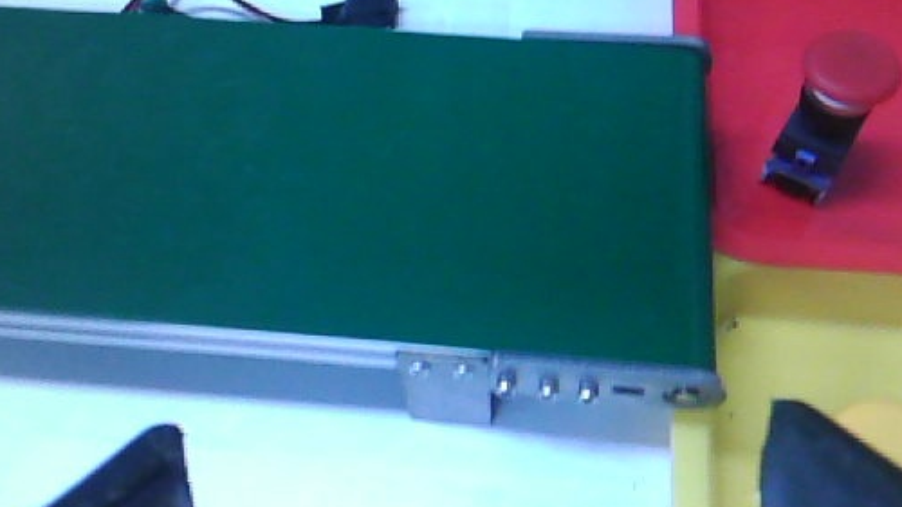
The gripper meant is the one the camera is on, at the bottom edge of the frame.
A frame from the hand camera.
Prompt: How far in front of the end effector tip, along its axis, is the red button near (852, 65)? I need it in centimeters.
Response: 26.0 cm.

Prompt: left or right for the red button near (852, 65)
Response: Right.

